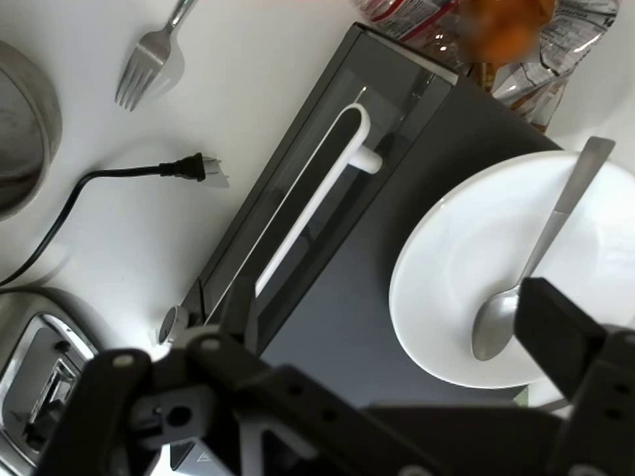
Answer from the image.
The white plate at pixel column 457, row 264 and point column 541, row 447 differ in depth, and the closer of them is point column 541, row 447.
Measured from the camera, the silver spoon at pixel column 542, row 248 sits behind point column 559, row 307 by 0.17 metres.
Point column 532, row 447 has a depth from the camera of 0.09 metres.
